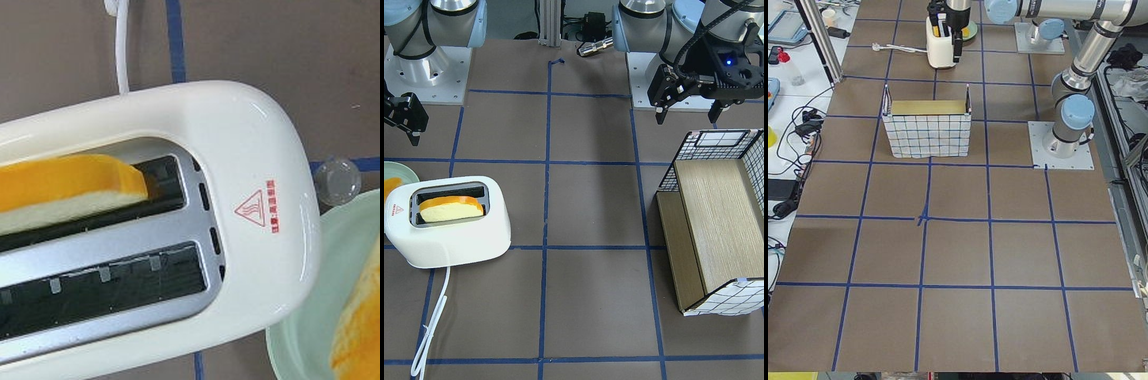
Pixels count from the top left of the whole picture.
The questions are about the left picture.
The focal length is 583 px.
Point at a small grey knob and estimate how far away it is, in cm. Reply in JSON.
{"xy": [340, 178], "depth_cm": 29.6}
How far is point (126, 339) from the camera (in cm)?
28.4
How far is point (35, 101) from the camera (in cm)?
41.7
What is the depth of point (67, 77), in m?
0.41
